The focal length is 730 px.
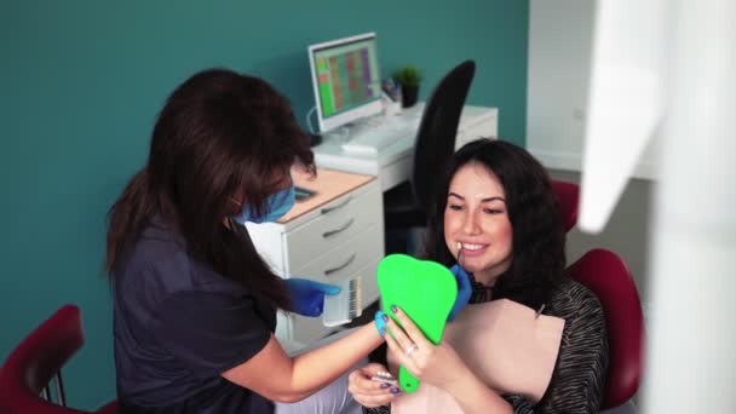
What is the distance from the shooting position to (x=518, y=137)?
5.05m

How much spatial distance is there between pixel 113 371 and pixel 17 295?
496mm

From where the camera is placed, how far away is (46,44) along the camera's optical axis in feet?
7.01

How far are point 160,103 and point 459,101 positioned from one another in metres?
1.18

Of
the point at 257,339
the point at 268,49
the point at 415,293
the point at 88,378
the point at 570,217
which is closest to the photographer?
the point at 415,293

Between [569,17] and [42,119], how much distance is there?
350 cm

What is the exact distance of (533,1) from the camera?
4797 millimetres

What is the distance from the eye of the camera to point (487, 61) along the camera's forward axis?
15.0 ft

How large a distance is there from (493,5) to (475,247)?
337cm

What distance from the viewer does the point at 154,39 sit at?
8.16 ft

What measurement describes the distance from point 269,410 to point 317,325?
1.14m

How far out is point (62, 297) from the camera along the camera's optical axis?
7.55 feet

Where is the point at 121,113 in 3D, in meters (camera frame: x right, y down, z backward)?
(-0.82, -0.31, -2.41)

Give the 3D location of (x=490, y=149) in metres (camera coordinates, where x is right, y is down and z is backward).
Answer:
(0.24, -0.11, -1.44)

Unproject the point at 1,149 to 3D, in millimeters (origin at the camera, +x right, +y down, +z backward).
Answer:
(-1033, -162, -2055)

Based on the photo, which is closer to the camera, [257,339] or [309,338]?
[257,339]

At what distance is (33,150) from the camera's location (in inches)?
84.0

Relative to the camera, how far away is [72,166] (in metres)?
2.26

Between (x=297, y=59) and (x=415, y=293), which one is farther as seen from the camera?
(x=297, y=59)

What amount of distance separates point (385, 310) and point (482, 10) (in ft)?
11.8

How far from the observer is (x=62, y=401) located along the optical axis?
1.58m

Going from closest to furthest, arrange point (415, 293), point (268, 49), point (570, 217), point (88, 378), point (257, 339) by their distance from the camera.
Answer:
point (415, 293) → point (257, 339) → point (570, 217) → point (88, 378) → point (268, 49)
